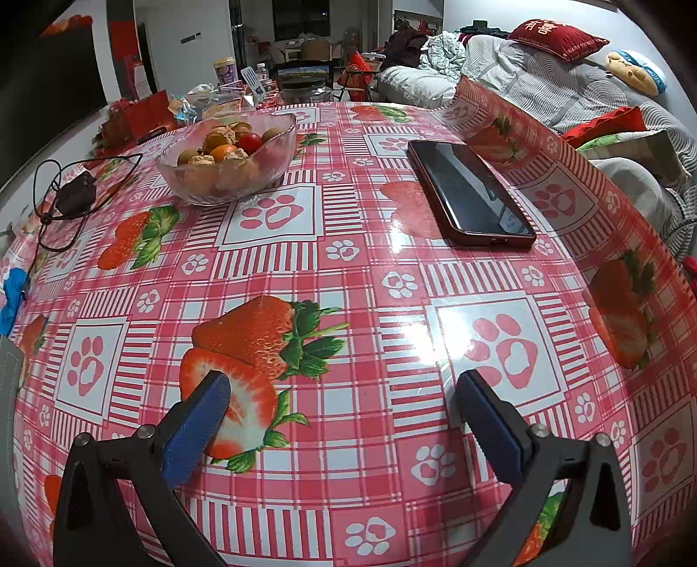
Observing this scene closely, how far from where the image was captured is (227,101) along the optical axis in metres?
0.567

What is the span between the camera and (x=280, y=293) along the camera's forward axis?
0.462ft

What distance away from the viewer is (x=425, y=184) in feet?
0.656

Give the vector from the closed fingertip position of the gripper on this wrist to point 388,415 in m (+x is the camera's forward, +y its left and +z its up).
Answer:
(-0.027, -0.020, -0.015)

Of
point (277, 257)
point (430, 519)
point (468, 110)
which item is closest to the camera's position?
point (430, 519)

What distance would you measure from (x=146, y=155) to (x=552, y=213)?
0.556m

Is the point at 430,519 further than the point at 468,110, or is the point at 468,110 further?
the point at 468,110

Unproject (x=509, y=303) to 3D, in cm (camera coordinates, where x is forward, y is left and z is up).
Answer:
(13.5, -9.8, -0.4)

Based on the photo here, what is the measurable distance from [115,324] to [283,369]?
12.4 centimetres

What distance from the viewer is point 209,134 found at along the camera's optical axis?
18.9cm

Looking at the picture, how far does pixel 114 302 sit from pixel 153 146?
36.4 centimetres

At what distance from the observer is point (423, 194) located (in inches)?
7.77

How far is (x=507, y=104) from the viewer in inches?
8.35

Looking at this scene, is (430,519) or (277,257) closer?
(430,519)

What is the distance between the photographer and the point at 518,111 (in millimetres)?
198

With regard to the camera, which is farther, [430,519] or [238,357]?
[238,357]

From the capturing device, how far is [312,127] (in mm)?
293

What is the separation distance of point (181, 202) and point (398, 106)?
36.3cm

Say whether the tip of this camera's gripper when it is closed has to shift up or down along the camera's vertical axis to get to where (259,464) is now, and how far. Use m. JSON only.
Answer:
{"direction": "down", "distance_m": 0.034}

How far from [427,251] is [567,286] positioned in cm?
11.1

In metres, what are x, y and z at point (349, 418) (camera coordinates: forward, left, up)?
(0.103, -0.003, -0.050)

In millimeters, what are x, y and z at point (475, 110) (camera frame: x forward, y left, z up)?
(282, -192, 270)

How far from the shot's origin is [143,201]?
21.3cm

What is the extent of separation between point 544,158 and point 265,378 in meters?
0.311

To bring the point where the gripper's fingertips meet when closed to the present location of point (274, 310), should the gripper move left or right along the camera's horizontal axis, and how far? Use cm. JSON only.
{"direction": "left", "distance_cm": 3.5}

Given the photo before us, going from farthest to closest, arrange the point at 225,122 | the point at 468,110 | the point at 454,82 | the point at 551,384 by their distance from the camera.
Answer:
1. the point at 454,82
2. the point at 468,110
3. the point at 225,122
4. the point at 551,384

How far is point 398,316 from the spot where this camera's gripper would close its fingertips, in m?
0.038
